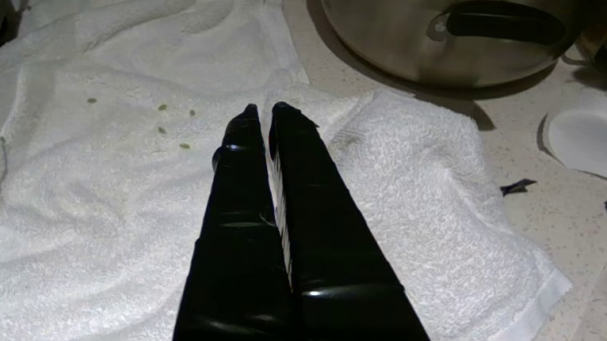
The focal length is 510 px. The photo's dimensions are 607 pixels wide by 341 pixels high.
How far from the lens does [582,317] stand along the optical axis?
0.345 m

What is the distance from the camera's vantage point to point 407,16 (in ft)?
1.337

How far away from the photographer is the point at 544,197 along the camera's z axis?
15.83 inches

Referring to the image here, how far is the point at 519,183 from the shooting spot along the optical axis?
16.03 inches

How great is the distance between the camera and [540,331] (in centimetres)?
33.5

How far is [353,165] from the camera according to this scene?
0.981 feet

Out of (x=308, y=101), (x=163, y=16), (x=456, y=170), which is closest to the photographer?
(x=456, y=170)

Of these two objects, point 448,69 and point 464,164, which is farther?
point 448,69

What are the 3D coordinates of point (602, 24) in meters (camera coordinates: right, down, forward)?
(0.270, -0.134, 0.499)

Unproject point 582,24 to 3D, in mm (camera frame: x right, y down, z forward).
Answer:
(217, -115, 428)

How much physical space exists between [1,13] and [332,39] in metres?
0.312

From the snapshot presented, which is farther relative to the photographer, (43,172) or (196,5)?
(196,5)

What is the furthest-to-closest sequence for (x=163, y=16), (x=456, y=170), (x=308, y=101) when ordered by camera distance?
(x=163, y=16) > (x=308, y=101) > (x=456, y=170)

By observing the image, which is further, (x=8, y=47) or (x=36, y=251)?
(x=8, y=47)

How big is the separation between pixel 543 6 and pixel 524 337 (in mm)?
229

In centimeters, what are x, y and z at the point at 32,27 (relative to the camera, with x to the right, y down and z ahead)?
(-26.1, -13.9, 46.2)

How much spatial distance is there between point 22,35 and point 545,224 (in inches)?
18.21

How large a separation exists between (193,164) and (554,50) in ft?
0.953

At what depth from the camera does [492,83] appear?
446 mm

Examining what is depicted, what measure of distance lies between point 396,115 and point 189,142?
16.1cm

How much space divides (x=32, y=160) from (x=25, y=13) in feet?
0.660

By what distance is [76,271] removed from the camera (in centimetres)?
31.8

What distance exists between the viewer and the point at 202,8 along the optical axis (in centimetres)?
50.7
